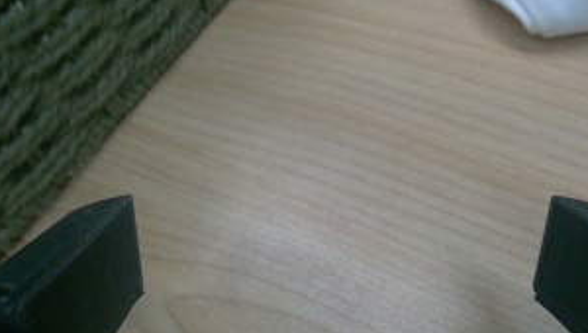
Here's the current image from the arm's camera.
Which of these is closer to the viewer: the surface at 265,55 or the surface at 281,202?
The surface at 281,202.

Given 10 cm, is the surface at 524,75 nearer the camera than that?
No.

Now find how far the surface at 265,55 is from the surface at 308,34.
Approx. 1.9 cm.

